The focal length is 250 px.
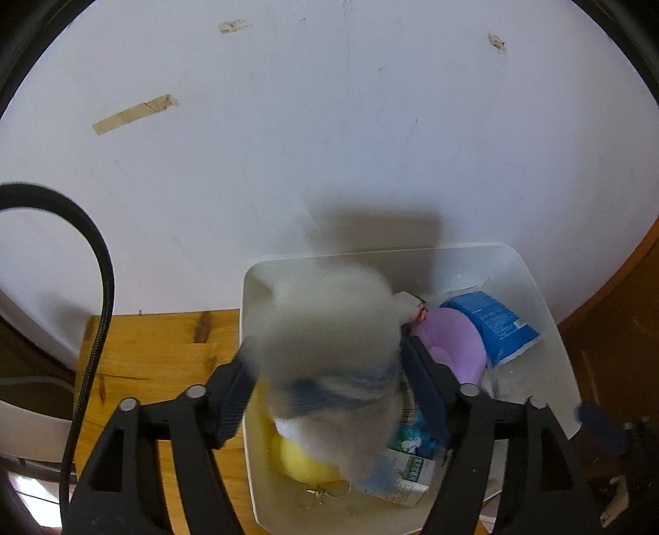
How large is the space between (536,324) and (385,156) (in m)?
0.24

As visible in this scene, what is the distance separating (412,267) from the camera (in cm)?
23.9

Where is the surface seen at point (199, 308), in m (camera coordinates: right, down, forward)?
(-0.157, 0.039, 0.274)

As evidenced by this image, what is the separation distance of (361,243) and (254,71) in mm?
164

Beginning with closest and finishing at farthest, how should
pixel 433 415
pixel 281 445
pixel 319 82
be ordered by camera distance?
pixel 433 415 < pixel 319 82 < pixel 281 445

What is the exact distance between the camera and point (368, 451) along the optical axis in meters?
0.09

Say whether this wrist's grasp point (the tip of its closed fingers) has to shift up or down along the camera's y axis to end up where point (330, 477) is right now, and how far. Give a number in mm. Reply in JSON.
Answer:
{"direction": "down", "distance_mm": 117}

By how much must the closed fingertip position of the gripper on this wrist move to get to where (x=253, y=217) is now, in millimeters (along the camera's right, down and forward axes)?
(-58, -80, 56)

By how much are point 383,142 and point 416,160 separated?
0.098 feet

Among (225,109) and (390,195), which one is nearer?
(225,109)

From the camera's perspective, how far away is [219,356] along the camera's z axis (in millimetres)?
241

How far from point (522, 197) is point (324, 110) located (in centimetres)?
20.9

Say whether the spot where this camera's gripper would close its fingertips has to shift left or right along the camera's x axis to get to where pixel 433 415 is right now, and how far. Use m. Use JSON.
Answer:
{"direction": "right", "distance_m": 0.035}

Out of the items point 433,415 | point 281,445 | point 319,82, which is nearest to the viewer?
point 433,415

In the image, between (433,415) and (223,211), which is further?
(223,211)

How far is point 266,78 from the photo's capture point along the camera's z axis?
0.11 meters

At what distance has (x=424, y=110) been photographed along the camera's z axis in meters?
0.13

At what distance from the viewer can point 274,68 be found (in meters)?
0.10

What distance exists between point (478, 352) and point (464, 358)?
0.02 meters

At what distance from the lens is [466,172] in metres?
0.17

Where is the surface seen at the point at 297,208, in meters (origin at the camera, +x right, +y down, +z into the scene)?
(-0.024, -0.051, 0.186)

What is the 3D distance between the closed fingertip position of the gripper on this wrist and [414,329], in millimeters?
109

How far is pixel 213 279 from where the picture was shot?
0.24 metres

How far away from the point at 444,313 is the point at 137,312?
36.1cm

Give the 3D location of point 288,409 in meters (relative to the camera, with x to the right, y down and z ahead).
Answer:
(-0.017, 0.054, 0.092)

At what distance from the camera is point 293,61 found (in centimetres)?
9.9

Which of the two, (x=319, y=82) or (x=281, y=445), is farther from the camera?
(x=281, y=445)
